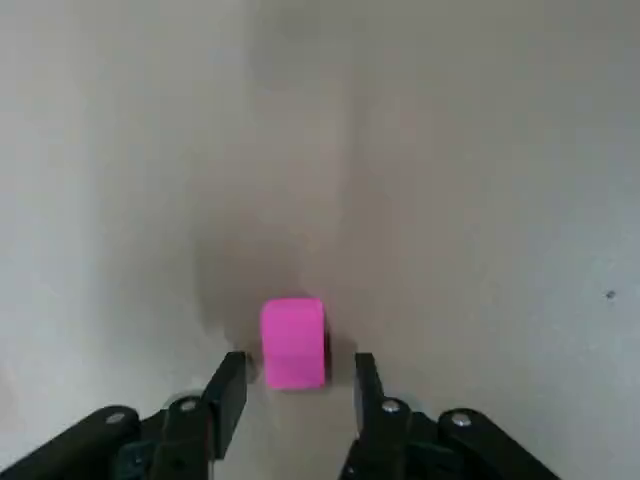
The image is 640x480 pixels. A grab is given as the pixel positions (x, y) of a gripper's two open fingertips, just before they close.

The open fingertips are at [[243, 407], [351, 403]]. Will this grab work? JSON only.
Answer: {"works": false, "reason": "misses"}

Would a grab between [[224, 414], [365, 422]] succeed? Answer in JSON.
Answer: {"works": false, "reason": "misses"}

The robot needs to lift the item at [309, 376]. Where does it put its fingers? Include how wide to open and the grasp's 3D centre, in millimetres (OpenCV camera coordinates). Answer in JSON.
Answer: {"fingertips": [[238, 338], [352, 337]], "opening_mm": 46, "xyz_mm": [-11, 37, 157]}

